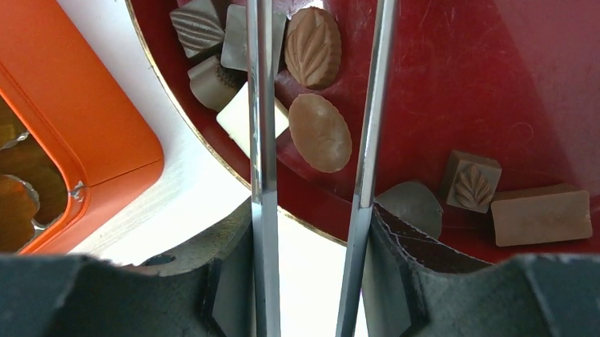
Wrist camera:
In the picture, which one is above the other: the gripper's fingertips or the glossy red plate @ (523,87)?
the glossy red plate @ (523,87)
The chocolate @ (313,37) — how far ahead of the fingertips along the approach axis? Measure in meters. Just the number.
0.048
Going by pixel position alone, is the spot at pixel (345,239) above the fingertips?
no
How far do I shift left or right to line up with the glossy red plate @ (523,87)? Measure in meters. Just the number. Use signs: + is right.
+0.089
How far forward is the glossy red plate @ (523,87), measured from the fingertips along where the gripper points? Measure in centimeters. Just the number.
3.2
